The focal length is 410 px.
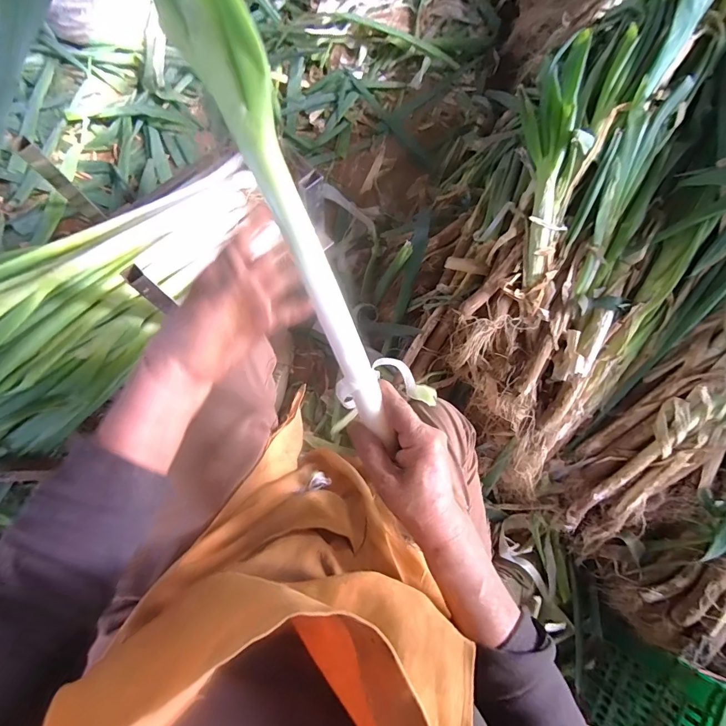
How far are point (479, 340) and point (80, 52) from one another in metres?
1.330

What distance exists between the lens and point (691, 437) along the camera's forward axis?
67.6cm

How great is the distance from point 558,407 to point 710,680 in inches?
17.51

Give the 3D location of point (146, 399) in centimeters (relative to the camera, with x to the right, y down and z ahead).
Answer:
(-16.7, 2.9, 31.6)

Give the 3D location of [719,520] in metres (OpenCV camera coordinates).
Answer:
(0.586, 0.260, 0.673)

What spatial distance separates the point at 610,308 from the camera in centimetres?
71.1

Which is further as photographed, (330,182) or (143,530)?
(330,182)

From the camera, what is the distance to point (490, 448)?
748 mm

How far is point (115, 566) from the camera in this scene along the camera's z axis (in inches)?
12.49

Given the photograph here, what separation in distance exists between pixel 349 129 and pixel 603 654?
4.476ft

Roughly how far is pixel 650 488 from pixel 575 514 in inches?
5.09

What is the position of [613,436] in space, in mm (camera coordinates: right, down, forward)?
(452, 133, 739)

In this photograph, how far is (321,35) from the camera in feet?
3.613

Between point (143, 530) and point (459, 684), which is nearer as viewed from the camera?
point (459, 684)

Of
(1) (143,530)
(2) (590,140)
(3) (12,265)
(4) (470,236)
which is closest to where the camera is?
(1) (143,530)

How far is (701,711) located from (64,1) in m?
1.935

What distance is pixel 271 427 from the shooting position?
20.76 inches

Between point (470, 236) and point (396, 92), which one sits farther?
point (396, 92)

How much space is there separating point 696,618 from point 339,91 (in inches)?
55.44

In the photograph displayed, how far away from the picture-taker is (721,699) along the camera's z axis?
1.885ft

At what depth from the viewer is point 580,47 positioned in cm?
67.3

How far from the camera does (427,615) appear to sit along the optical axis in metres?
0.290

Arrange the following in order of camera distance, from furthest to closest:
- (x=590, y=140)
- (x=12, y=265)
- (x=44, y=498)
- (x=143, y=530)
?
(x=590, y=140)
(x=12, y=265)
(x=143, y=530)
(x=44, y=498)
